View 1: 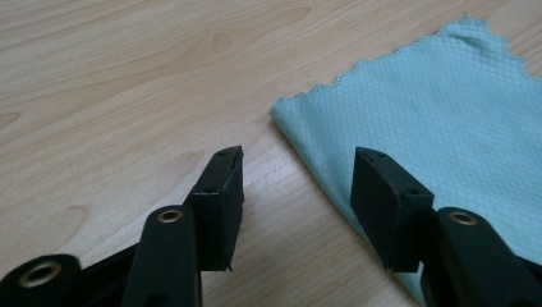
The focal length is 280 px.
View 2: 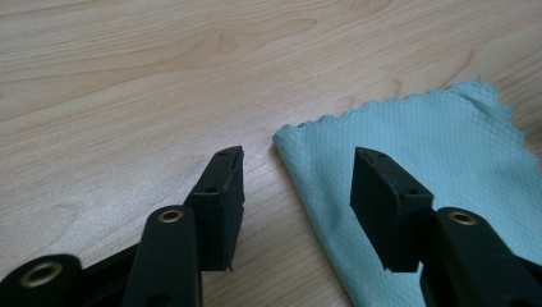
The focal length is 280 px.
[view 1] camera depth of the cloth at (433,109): 14 centimeters
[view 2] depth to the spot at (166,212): 7 centimeters
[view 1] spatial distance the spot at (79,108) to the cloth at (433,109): 17 centimeters
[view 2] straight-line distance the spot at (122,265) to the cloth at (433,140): 14 centimeters
